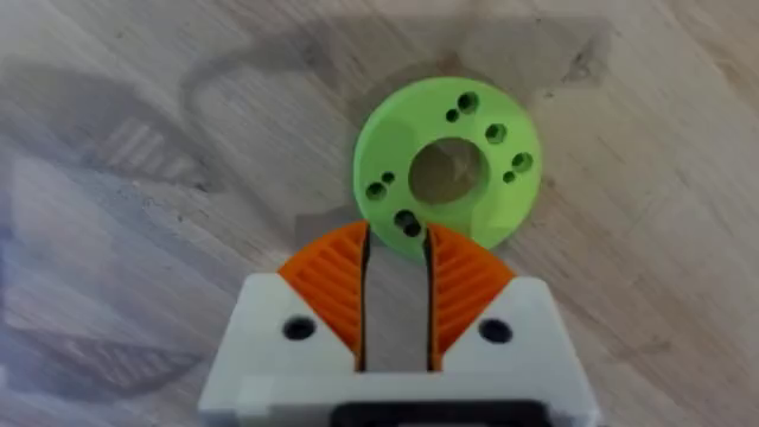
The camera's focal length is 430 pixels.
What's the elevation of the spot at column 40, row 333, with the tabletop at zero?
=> Approx. 0.0 cm.
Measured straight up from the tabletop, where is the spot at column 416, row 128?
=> Approx. 2.1 cm.
